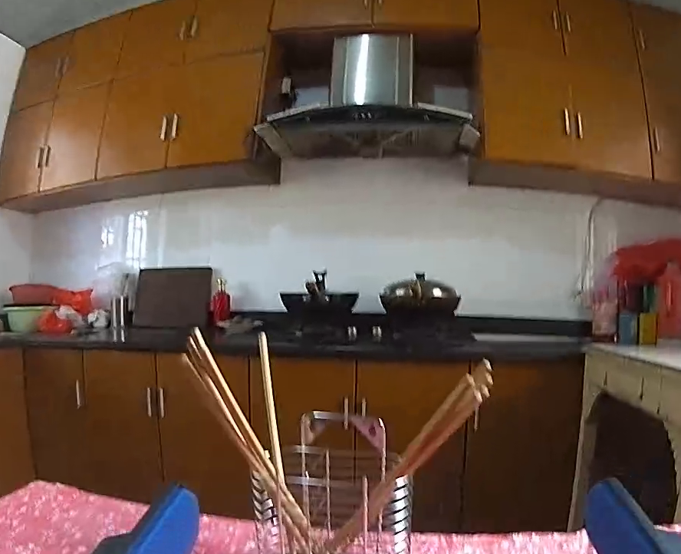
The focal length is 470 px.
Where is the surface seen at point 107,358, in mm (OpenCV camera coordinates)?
(-928, 285, 1689)

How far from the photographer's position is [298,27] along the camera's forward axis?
1887 mm

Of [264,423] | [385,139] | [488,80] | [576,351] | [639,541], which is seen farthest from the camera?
[385,139]

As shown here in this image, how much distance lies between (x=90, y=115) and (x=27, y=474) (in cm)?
171.3

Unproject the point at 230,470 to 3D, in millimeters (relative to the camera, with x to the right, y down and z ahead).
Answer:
(-419, 691, 1594)

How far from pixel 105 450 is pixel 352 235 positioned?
4.691 ft

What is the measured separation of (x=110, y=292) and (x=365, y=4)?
184.4 cm

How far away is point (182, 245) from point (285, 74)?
3.191ft

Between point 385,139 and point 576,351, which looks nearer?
point 576,351

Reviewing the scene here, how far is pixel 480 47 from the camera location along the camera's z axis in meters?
1.762

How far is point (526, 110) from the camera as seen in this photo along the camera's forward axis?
1.715 meters

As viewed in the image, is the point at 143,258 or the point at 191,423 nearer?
the point at 191,423

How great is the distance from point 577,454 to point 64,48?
10.324 ft

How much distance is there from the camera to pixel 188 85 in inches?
76.38

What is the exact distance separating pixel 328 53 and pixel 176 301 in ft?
4.535

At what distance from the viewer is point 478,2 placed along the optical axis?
5.839ft

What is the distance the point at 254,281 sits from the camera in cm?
221.4

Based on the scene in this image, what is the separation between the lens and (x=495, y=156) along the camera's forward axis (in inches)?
67.77

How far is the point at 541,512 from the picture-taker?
1.432m

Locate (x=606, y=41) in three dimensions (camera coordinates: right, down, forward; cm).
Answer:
(112.8, -112.4, 168.9)

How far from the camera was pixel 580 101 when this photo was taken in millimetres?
1687

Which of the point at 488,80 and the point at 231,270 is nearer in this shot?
the point at 488,80

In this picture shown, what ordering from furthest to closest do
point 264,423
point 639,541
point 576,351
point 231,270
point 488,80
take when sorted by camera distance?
point 231,270 > point 488,80 > point 264,423 > point 576,351 > point 639,541
